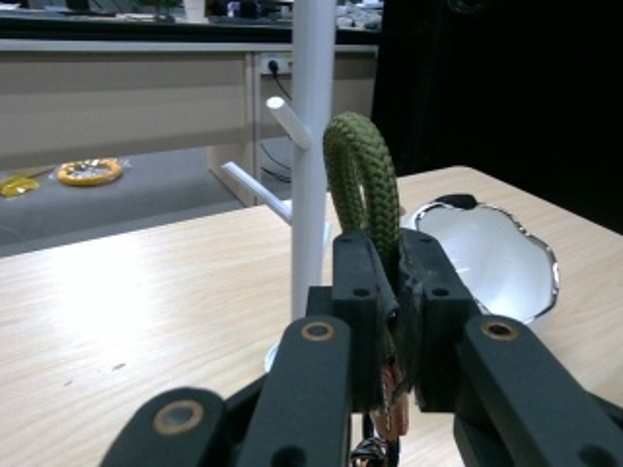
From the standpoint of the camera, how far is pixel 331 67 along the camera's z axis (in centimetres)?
20.5

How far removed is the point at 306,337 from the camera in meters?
0.069

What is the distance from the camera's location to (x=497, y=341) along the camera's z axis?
0.217 ft

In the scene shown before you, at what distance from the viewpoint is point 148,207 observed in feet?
6.222

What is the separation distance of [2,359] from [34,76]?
1.254 m

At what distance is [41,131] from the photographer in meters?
1.383

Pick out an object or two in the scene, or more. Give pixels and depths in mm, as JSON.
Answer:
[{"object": "white peg stand", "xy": [312, 146], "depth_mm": 221}]

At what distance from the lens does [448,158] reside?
144.3cm

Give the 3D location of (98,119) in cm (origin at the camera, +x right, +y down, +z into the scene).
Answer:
(-69.1, -37.2, 143.9)

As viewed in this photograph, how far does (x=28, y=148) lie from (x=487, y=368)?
1631 millimetres

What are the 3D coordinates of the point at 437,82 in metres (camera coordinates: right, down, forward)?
(0.415, -0.498, 1.359)

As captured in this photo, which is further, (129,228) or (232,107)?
(129,228)

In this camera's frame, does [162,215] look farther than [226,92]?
Yes

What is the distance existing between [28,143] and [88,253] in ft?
3.819

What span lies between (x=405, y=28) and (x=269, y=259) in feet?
3.811

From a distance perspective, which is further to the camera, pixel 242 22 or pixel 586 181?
pixel 242 22

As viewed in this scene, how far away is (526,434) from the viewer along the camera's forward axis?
5.0 centimetres

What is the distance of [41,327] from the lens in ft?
1.189
